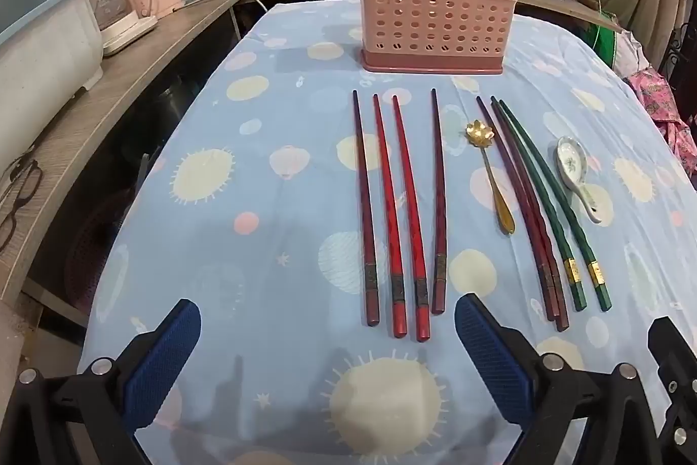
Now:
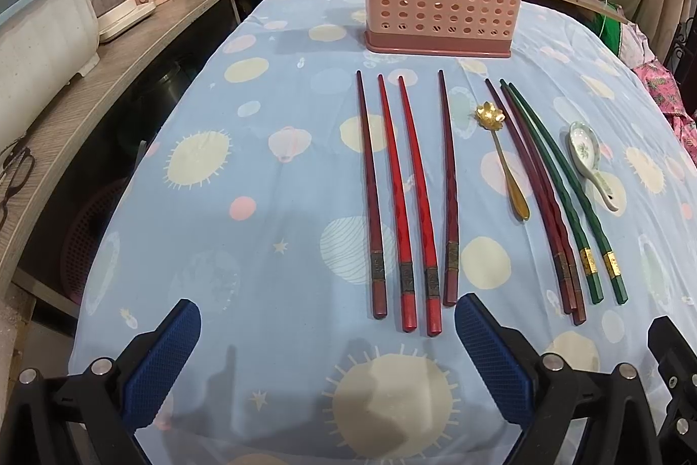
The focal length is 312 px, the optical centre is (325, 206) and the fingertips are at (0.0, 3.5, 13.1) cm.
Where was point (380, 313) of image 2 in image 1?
[373, 321]
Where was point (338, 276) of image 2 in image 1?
[335, 287]
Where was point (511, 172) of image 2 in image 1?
[499, 187]
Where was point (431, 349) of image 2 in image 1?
[421, 353]
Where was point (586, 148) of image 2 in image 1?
[574, 162]
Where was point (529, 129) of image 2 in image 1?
[517, 145]
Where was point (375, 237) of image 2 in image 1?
[369, 250]
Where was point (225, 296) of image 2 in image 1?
[230, 305]
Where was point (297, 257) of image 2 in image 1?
[297, 269]
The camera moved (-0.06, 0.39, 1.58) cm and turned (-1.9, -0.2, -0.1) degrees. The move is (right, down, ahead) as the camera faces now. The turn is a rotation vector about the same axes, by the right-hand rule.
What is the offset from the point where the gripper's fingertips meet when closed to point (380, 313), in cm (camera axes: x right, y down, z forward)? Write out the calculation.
Match in image 1: (373, 321)
Lens distortion: small
With the camera's turn undone = (373, 321) rotated by (1.9, 0.2, 0.1) degrees = (373, 310)
Parallax in x = 373 - 380 = -7 px, too small to triangulate
Depth ≈ 16.1 cm
Right of the camera ≈ 3.0 cm
Down from the camera ≈ 5.8 cm
Offset = (right, down, depth) - fingertips = (3.0, 5.8, 16.1) - (0.0, 3.5, 13.1) = (3.0, 2.3, 3.0) cm
If I closed now, would that point be between the fingertips? no
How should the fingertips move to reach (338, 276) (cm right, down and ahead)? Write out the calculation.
Match in image 1: (335, 287)
Lens distortion: small
With the camera's turn undone = (335, 287) rotated by (1.9, 0.2, 0.1) degrees = (336, 276)
Parallax in x = 336 - 338 = -2 px, too small to triangulate
Depth ≈ 17.9 cm
Right of the camera = (x - centre x) * depth / focal length = (338 - 325) * 17.9 / 312 = 0.7 cm
Down from the camera = (y - centre y) * depth / focal length = (276 - 206) * 17.9 / 312 = 4.0 cm
Offset = (right, down, depth) - fingertips = (0.7, 4.0, 17.9) - (0.0, 3.5, 13.1) = (0.7, 0.5, 4.8) cm
If I closed now, would that point be between the fingertips? no
